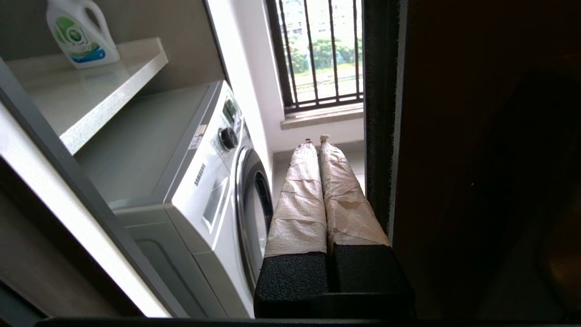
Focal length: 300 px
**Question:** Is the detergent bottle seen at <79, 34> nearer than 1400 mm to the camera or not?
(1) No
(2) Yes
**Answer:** (2) Yes

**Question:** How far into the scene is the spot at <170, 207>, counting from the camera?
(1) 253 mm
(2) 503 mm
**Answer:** (2) 503 mm

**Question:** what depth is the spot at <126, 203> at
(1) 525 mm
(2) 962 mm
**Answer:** (1) 525 mm

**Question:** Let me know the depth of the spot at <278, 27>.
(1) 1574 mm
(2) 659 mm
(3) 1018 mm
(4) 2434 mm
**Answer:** (1) 1574 mm

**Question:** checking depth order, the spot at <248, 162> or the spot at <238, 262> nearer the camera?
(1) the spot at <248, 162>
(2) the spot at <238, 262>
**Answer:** (2) the spot at <238, 262>

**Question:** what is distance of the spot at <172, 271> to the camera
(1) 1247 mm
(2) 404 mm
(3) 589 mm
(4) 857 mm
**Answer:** (3) 589 mm

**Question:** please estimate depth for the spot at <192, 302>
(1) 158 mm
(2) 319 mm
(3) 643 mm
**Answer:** (3) 643 mm

